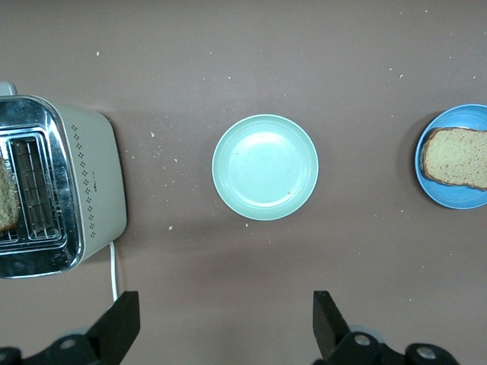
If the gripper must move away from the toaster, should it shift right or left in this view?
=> right
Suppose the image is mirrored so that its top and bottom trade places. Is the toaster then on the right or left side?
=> left
